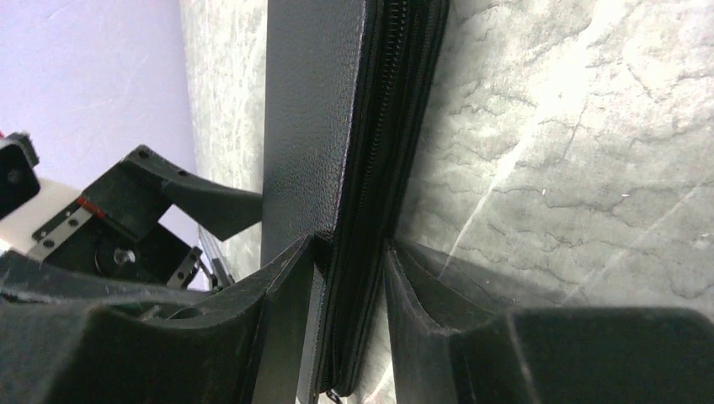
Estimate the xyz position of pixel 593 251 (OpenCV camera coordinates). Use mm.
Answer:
(46, 10, 73)

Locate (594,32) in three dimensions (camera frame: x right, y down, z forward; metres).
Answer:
(0.043, -0.031, 0.067)

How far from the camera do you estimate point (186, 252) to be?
0.296 meters

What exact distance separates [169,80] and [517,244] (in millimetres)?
706

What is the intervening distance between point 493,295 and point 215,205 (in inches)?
9.13

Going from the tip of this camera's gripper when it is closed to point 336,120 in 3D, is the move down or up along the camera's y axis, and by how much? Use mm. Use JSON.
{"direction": "up", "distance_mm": 47}

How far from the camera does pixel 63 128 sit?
0.588 meters

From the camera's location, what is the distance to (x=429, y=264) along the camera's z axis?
0.399ft

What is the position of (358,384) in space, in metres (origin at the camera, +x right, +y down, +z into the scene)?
(-0.003, 0.092, 0.181)

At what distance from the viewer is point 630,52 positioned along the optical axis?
0.205 feet

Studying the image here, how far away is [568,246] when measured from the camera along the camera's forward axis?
0.078 m

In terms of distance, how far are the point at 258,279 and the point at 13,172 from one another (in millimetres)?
239

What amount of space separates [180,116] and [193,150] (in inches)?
2.61

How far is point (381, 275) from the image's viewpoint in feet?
0.477

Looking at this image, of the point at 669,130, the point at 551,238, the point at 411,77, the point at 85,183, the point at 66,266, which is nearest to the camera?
the point at 669,130

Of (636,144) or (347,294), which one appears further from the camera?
(347,294)

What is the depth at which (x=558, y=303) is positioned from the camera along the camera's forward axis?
8.2cm

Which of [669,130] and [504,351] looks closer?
[504,351]

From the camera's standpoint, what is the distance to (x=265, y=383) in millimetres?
75

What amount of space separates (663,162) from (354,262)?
10.1 cm

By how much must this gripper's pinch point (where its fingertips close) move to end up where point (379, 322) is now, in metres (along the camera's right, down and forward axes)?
(0.013, 0.034, 0.008)

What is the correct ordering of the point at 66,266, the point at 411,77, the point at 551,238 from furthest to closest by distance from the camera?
the point at 66,266
the point at 411,77
the point at 551,238

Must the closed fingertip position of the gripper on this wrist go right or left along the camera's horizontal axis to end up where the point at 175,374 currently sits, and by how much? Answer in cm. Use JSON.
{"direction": "left", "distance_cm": 1.9}

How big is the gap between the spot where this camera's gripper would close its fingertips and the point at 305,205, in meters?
0.032

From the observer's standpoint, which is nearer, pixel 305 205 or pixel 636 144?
pixel 636 144

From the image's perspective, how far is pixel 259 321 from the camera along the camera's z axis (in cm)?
7.3

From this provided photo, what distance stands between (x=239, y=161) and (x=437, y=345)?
0.362m
